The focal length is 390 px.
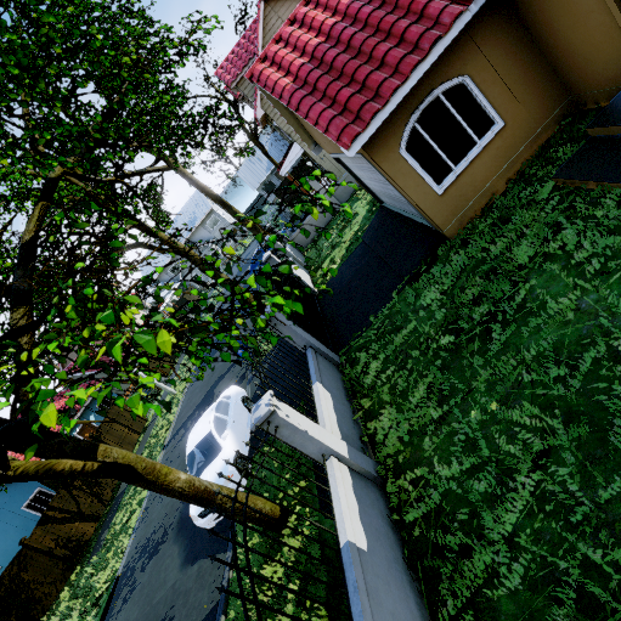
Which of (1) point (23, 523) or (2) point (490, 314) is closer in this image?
(2) point (490, 314)

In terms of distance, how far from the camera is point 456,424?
18.2 ft

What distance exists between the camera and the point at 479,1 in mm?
6754

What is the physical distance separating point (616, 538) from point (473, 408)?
239cm

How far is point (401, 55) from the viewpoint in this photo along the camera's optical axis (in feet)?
23.6

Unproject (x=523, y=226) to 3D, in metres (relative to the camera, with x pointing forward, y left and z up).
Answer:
(7.01, -4.05, 1.59)

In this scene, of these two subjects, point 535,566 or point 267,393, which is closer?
point 535,566

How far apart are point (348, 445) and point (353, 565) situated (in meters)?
2.11

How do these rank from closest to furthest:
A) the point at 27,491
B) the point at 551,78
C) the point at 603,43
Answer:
the point at 603,43 → the point at 551,78 → the point at 27,491

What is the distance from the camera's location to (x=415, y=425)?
6.22 m

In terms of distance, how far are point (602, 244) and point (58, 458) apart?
8581mm

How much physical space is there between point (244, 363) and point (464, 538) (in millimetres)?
14201

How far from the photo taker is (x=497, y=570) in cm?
432

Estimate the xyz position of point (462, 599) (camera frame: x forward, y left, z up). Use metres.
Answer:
(4.41, -1.77, -3.33)

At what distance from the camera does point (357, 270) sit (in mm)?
13001

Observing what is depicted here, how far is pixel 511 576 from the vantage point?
3820mm

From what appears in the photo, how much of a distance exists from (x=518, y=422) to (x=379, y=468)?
95.2 inches

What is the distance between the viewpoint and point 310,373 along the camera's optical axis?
8.40m

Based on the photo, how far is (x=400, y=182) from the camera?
8318 mm

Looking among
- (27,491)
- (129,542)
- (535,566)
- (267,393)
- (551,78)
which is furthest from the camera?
(27,491)

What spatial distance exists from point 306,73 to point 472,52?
3486mm

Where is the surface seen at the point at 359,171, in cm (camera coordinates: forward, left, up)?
(1221, -160, 442)

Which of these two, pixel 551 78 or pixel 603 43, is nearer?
pixel 603 43
